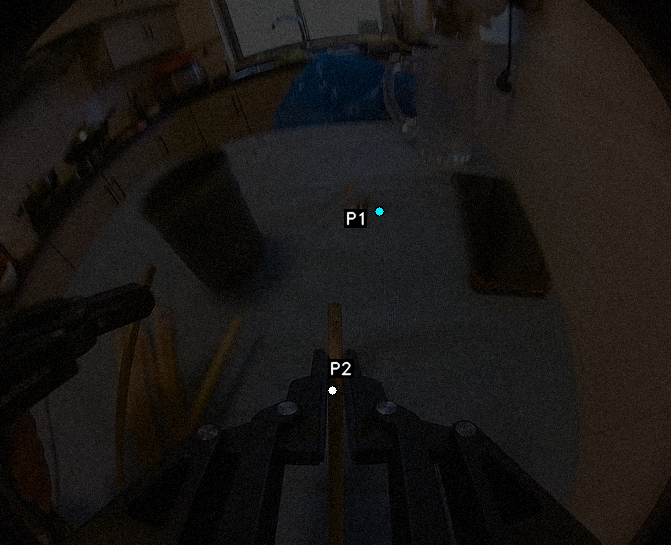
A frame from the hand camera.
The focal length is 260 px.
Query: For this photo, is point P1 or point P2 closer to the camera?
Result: point P2
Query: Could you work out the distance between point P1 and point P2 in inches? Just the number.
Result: 7.3
